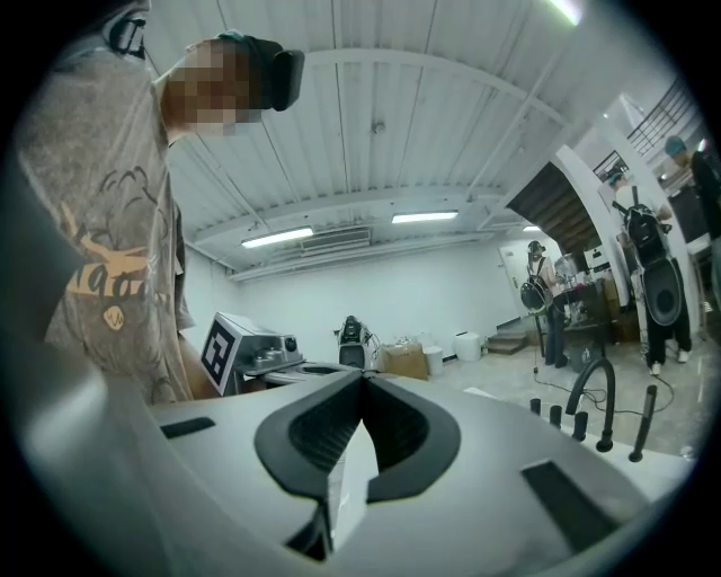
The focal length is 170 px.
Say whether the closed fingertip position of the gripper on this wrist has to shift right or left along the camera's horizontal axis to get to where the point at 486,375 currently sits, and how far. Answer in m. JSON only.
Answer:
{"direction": "right", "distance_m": 1.798}

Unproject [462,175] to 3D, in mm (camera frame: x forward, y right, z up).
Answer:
(2112, 1558, 1689)

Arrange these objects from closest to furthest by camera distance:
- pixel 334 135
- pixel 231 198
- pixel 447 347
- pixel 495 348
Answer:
pixel 334 135
pixel 231 198
pixel 495 348
pixel 447 347

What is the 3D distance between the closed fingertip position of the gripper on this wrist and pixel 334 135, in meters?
2.054

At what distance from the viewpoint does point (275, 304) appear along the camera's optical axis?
3.517 meters

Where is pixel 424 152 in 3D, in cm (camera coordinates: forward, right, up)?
(171.6, 78.1, 163.9)

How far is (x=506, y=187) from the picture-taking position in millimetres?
2250

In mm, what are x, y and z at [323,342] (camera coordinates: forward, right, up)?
(3325, -757, -1164)

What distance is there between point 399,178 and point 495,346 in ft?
11.233

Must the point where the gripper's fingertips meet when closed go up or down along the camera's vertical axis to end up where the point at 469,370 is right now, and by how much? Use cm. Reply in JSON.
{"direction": "down", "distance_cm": 135.4}

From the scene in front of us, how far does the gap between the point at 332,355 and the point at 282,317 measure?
4.487 ft

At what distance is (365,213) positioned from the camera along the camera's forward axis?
275.7 cm

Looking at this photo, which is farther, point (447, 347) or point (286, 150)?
point (447, 347)

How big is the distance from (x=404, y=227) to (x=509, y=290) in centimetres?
320.4

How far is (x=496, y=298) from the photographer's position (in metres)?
3.487

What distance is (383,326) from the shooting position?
3.376 meters

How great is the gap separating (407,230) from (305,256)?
2197mm

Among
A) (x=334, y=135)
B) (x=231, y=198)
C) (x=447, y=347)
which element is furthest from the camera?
(x=447, y=347)

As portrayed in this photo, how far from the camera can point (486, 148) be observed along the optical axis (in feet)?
5.252

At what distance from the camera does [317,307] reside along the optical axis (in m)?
3.505

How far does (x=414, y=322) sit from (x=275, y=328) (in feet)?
9.698

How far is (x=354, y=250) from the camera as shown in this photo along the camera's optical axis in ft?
10.744

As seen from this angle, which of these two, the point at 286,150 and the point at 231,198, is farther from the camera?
the point at 231,198

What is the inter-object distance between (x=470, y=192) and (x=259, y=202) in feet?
10.376

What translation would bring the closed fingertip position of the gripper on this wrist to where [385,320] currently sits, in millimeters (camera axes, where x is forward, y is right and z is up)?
(3298, 515, -675)

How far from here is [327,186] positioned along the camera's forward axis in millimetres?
2056
